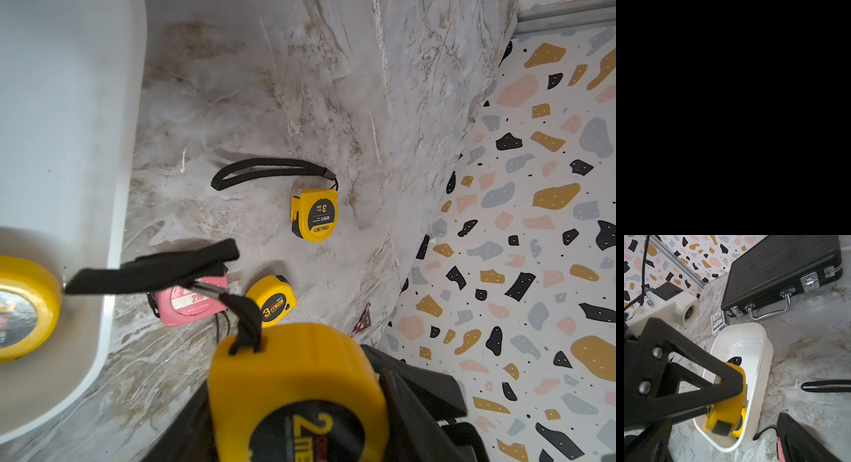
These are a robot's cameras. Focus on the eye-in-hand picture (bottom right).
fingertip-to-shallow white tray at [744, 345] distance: 283 millimeters
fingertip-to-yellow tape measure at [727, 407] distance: 9 millimeters
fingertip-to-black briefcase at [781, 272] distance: 309 millimeters
